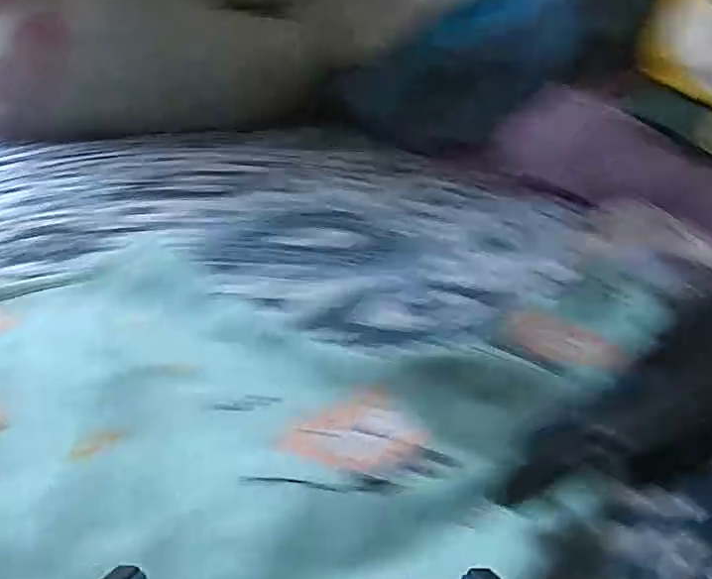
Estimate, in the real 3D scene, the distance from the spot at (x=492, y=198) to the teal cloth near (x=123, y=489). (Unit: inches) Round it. around 23 inches
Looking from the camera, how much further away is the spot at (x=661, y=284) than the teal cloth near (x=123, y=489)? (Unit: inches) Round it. around 9 inches
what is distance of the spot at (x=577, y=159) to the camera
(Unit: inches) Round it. around 31 inches
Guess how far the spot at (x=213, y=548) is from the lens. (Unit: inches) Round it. around 9 inches
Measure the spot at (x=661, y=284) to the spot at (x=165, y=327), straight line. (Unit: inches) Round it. around 13 inches
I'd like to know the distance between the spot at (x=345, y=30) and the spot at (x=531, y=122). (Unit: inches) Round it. around 13 inches
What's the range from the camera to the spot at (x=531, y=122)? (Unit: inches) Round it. around 33 inches
